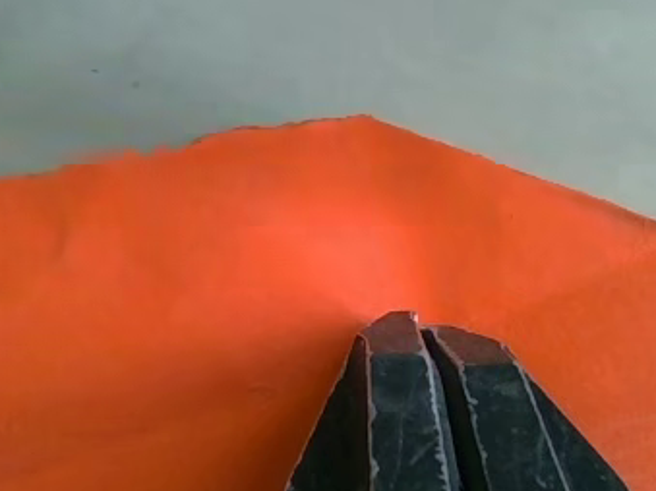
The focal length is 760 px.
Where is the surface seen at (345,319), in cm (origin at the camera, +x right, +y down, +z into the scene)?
(0.3, 1.0, 10.6)

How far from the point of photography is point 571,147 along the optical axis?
0.141 meters

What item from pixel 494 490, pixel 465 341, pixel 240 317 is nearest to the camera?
pixel 494 490

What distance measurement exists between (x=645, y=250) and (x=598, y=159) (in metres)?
0.029

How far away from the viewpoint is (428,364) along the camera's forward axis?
7.8 centimetres

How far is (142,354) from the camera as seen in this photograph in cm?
10.4

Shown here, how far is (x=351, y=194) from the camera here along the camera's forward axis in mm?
123

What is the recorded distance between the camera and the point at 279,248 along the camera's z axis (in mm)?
113

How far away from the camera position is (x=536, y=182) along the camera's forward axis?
12.5 centimetres

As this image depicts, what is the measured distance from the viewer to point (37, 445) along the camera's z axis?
94 mm

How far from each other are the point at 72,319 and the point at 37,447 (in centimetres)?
1.9

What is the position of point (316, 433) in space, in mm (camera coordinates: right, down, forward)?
(-1, 19, 75)

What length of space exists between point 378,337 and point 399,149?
52 millimetres

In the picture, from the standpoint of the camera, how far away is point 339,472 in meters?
0.067

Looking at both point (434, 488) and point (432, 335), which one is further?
point (432, 335)

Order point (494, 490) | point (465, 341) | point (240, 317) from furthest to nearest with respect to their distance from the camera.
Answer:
1. point (240, 317)
2. point (465, 341)
3. point (494, 490)

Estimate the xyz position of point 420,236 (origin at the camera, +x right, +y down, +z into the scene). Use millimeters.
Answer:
(15, -1, 118)

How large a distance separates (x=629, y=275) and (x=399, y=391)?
0.056 metres

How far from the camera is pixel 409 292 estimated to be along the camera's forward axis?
0.111m

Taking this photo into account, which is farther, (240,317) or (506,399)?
(240,317)

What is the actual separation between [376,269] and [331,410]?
0.040 metres

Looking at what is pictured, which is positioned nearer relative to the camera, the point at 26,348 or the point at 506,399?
the point at 506,399

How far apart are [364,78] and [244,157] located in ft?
0.130
